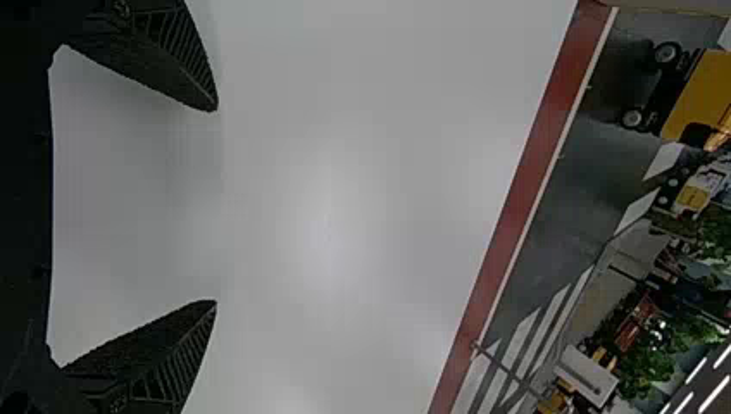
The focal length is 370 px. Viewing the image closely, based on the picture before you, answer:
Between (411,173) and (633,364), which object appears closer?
(411,173)

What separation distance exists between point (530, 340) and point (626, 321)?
5.591 m

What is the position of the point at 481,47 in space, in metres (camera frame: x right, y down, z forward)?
(0.097, -0.132, 0.309)

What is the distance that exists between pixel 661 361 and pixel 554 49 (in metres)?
10.528

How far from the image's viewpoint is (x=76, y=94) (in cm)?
15.1

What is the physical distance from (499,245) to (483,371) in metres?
1.921

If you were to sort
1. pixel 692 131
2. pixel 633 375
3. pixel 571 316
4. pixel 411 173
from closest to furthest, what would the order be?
pixel 411 173, pixel 692 131, pixel 571 316, pixel 633 375

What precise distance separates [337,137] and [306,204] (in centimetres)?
5.1

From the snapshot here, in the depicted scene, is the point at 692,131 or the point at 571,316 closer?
the point at 692,131

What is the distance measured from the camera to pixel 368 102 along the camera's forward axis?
25.5 centimetres

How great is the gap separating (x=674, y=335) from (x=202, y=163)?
1154.8 cm

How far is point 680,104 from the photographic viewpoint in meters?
2.963

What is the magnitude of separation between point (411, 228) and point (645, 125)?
12.164 ft

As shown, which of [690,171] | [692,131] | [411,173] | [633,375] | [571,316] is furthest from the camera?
[633,375]

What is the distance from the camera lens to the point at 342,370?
39.8cm

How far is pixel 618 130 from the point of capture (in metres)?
3.398

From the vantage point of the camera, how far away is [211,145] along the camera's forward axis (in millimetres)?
198

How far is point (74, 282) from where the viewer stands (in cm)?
18.3

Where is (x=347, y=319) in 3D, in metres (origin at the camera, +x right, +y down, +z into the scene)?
(-0.018, 0.111, 0.361)

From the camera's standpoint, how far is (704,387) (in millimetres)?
8125

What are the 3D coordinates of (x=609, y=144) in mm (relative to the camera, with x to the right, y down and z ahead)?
(2245, -565, 3409)

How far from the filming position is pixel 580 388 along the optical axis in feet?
20.166

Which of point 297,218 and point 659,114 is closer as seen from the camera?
point 297,218
